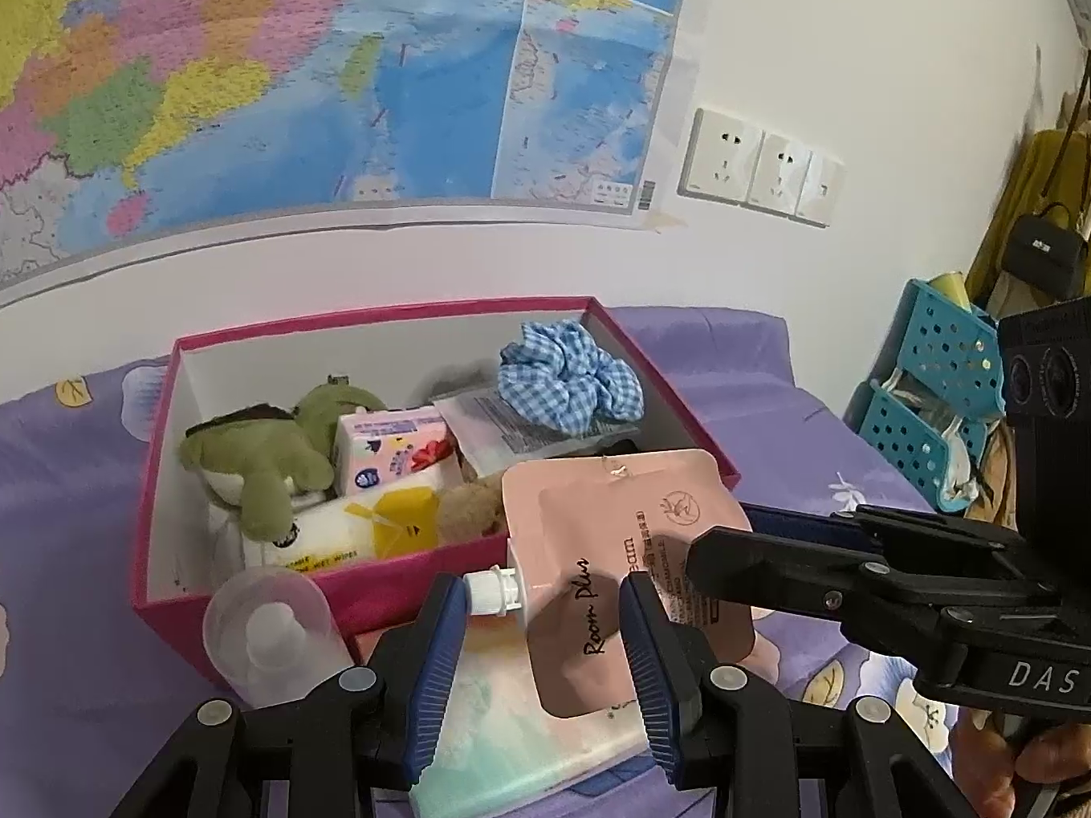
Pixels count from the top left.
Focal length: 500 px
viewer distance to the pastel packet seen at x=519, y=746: 0.16 m
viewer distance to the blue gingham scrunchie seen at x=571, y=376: 0.25 m
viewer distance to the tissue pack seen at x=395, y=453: 0.24 m
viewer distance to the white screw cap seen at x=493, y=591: 0.12 m
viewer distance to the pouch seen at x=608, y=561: 0.13 m
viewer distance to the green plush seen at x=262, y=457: 0.22 m
